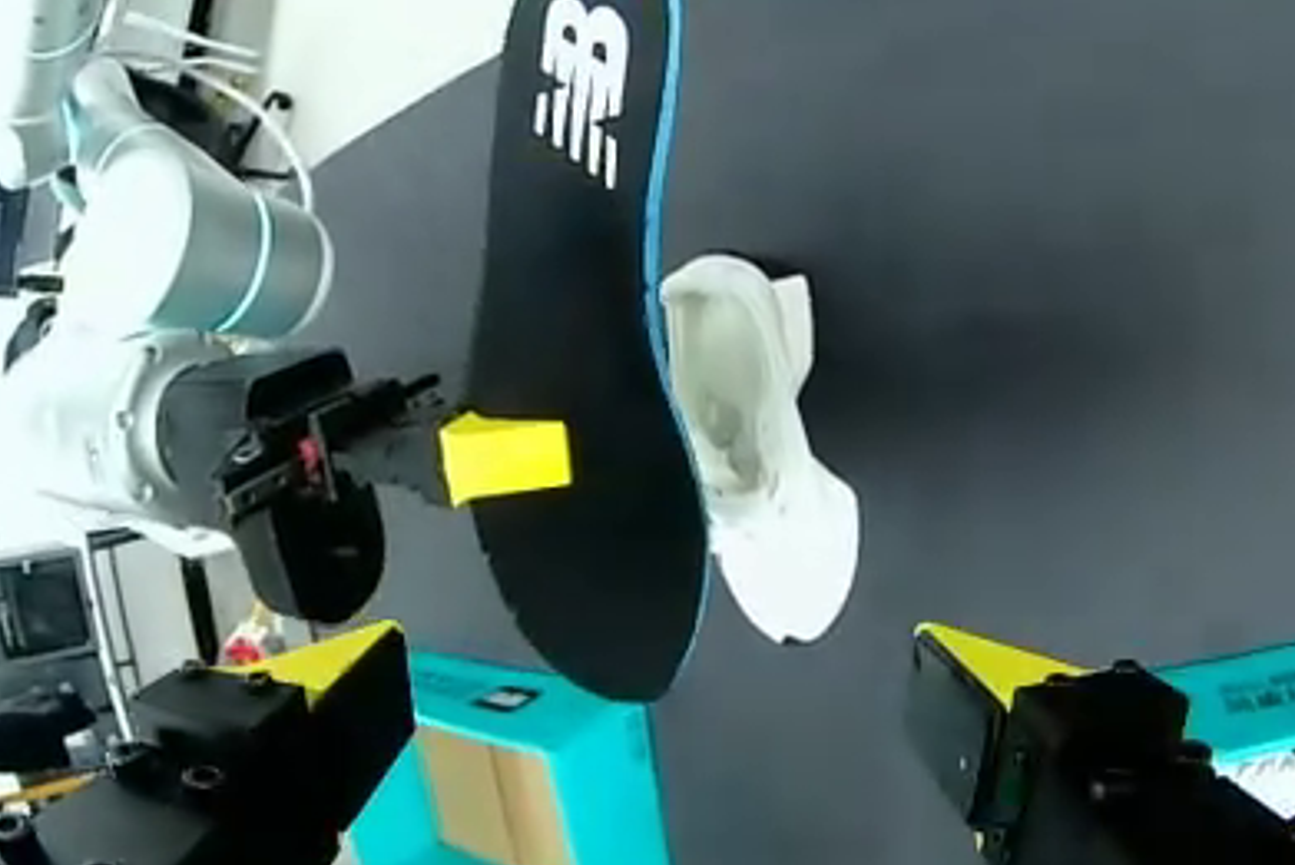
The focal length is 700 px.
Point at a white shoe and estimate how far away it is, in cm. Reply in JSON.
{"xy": [756, 439], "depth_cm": 43.9}
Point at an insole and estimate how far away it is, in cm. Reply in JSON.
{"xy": [587, 289], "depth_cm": 20.5}
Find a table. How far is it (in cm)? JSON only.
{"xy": [1197, 223], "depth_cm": 38.3}
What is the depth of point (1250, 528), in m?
0.359
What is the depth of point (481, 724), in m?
0.541
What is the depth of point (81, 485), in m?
0.255
